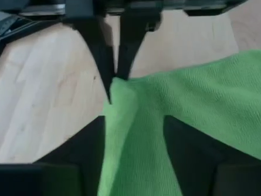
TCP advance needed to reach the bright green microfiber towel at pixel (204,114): 8.2 cm
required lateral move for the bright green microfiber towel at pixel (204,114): right
